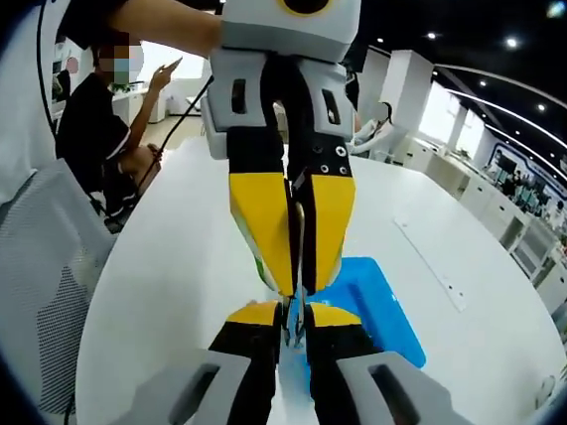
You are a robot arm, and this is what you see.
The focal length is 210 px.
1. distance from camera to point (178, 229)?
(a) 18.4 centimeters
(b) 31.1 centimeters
b
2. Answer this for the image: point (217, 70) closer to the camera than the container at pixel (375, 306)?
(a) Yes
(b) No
a
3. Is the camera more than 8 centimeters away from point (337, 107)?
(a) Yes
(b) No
a
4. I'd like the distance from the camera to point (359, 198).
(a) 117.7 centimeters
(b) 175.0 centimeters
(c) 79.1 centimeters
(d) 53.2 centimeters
d
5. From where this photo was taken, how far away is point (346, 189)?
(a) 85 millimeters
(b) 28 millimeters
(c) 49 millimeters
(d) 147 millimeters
a
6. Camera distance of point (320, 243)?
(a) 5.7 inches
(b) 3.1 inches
b
